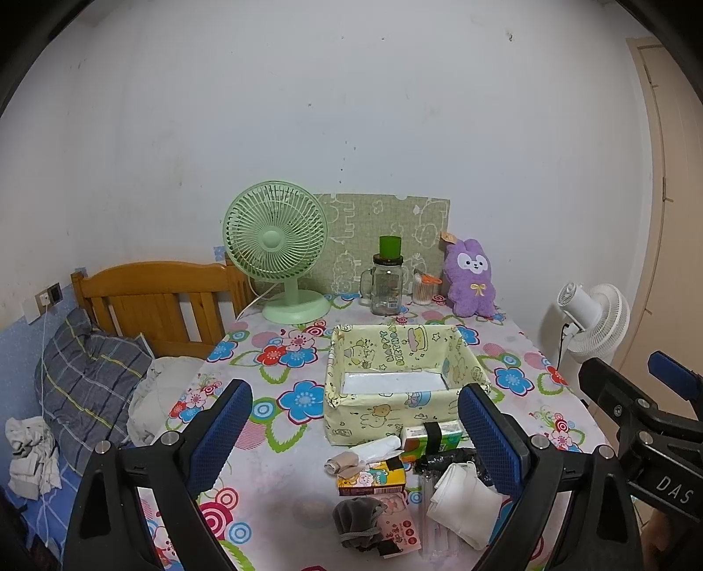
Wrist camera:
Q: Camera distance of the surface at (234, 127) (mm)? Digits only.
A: 579
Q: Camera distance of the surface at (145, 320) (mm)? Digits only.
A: 794
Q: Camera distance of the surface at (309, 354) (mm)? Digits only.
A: 512
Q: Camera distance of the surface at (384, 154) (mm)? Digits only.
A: 631
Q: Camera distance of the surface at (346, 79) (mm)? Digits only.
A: 534
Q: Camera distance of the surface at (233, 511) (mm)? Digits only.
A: 219
